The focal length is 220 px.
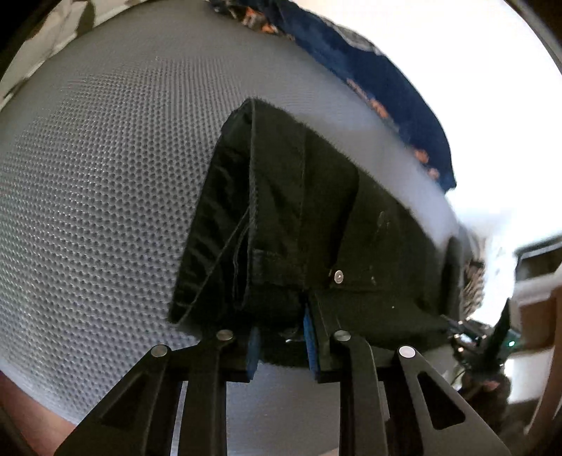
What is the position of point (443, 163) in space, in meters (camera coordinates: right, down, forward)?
(0.455, -0.205, 0.457)

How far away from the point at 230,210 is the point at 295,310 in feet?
0.300

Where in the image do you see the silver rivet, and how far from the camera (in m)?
(338, 277), 0.181 m

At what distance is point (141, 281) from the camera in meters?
0.130

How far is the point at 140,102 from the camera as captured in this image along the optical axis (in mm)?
141

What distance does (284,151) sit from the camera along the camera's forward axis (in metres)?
0.142

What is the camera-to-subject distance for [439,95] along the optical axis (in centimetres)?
33.9

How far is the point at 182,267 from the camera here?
0.144 m

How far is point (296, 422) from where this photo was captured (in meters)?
0.166

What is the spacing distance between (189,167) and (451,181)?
0.727 m

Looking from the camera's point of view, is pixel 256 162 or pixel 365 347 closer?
pixel 365 347

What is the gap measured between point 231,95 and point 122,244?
7.20 inches

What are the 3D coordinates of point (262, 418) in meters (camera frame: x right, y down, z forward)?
(-0.018, 0.172, 0.151)

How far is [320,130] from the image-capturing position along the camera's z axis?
25.8 cm

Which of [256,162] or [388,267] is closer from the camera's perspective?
[256,162]

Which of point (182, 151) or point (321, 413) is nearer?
point (182, 151)

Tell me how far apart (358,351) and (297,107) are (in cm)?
27.4

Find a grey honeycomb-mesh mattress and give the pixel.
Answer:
(105, 196)

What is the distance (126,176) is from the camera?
0.133 meters
